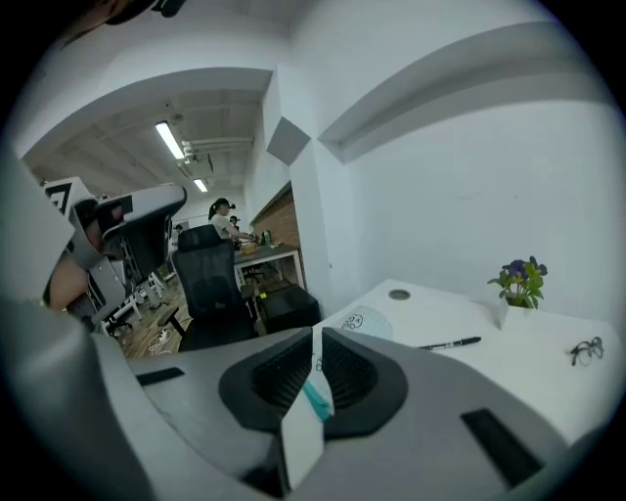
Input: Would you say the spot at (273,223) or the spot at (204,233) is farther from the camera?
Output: The spot at (273,223).
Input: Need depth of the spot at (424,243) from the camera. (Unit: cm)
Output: ~51.1 cm.
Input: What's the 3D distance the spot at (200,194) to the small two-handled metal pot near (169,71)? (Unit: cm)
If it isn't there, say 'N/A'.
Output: N/A
